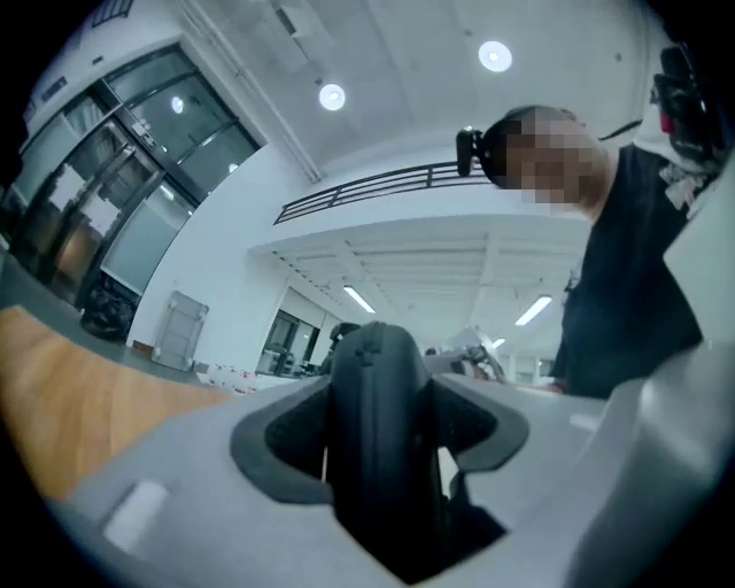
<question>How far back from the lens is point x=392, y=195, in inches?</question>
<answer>66.8 inches</answer>
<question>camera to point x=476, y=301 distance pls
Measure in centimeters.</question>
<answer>258.4 centimeters</answer>
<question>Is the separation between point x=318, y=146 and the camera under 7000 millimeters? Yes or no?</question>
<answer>Yes</answer>
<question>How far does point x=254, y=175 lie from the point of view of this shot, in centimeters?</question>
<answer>249.1 centimeters</answer>
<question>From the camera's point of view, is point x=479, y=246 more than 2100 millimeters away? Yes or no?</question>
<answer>No</answer>
